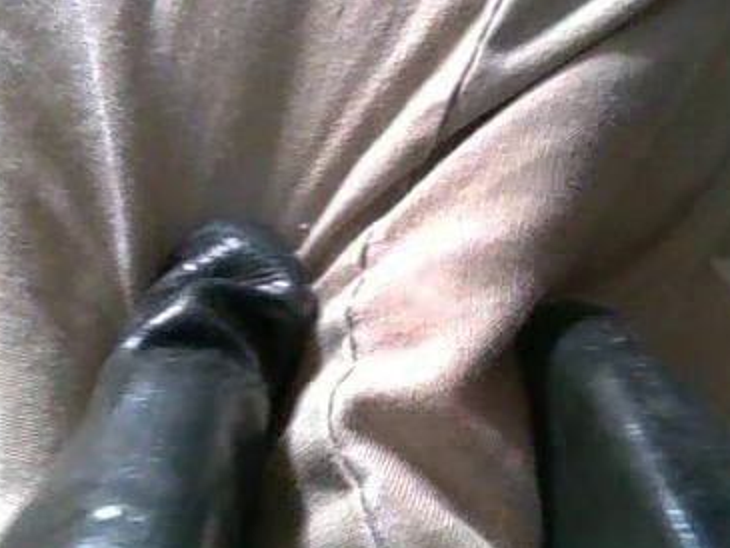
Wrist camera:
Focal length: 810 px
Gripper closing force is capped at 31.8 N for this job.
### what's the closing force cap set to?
31.8 N

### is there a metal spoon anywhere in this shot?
No, there's no spoon in view.

### how far is it pixel (25, 237) to pixel (221, 263)
Give it in millimetres.
21 mm.

### Could you estimate how far the spot located at (415, 389) is from the camera (millimetres)?
82 mm.

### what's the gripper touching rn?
Wrinkled tan fabric

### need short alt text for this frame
Two black gripper fingers over creased tan cloth with a visible seam.

